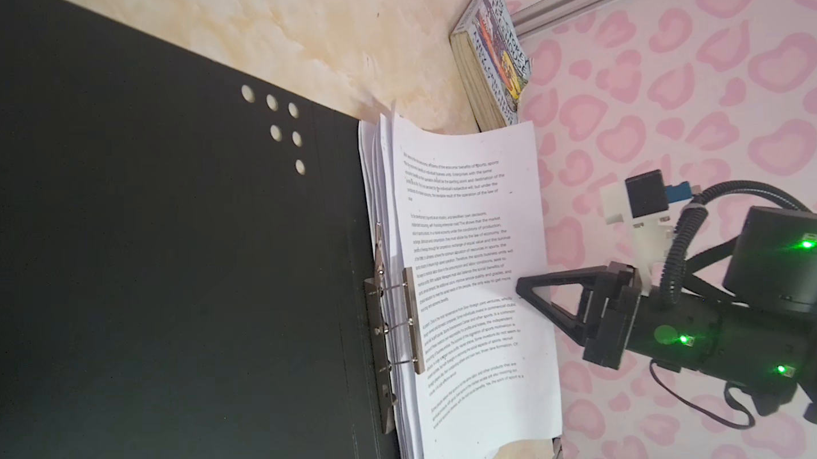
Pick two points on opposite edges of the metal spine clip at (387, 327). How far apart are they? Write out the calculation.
True size ≈ 3.3 cm
Endpoints: (370, 330), (418, 323)
Size in pixels = √((418 − 370)² + (330 − 323)²) = 49 px
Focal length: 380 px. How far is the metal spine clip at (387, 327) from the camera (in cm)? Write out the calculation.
Distance = focal length × true size / size in pixels = 380 × 3.3 / 49 = 25.6 cm
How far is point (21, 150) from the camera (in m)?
0.117
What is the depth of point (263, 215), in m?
0.192
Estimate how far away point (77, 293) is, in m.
0.126
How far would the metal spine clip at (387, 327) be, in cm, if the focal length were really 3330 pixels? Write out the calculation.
Distance = focal length × true size / size in pixels = 3330 × 3.3 / 49 = 224.3 cm
